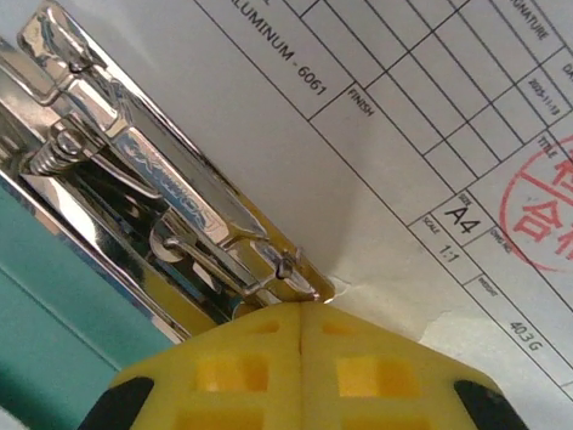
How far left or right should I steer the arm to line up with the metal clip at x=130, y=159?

Left 1.2 in

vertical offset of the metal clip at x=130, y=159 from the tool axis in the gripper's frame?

Up 1.4 in

